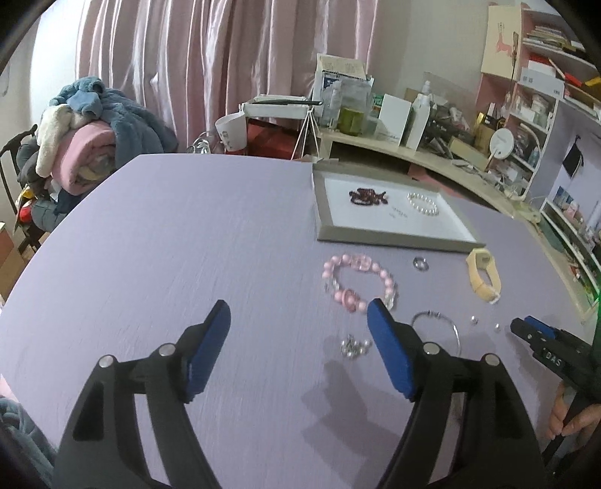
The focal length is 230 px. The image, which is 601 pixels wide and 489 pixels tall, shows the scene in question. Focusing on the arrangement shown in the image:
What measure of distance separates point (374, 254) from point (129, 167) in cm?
55.0

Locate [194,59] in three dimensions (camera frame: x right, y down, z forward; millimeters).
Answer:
(-478, -843, 709)

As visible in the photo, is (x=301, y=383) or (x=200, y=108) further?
(x=200, y=108)

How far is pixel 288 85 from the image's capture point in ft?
2.824

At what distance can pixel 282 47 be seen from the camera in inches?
28.40

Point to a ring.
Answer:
[420, 263]

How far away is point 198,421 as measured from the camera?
0.415ft

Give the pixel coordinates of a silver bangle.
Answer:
(438,327)

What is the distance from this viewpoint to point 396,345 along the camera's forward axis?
0.078 m

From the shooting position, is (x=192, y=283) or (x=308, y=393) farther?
(x=192, y=283)

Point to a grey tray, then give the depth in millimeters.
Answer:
[391, 239], 290 millimeters

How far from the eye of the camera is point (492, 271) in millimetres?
264

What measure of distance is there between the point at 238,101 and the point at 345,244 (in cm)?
97.5

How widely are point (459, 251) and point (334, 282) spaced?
236mm

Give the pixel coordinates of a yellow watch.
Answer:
[483,274]

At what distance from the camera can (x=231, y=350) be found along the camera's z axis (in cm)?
17.9

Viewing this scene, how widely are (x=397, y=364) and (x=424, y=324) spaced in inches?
7.03

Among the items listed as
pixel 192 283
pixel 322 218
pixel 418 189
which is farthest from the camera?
pixel 418 189

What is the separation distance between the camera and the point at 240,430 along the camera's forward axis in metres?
0.129

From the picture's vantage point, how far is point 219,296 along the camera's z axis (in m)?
0.217

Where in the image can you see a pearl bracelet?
(423, 203)

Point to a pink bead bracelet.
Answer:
(359, 282)

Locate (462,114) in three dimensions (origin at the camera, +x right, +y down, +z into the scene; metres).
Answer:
(0.880, -0.712, 0.867)
